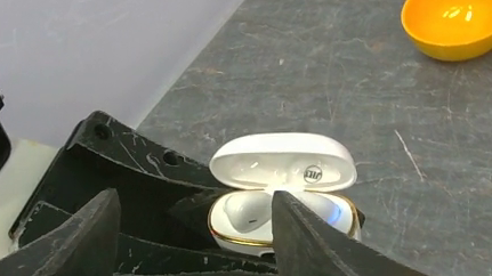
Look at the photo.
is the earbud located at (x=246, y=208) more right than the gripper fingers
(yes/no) yes
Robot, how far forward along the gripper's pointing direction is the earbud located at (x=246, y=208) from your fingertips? 0.8 centimetres
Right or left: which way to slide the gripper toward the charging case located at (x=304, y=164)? right
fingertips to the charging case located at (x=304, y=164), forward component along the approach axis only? 1.4 centimetres
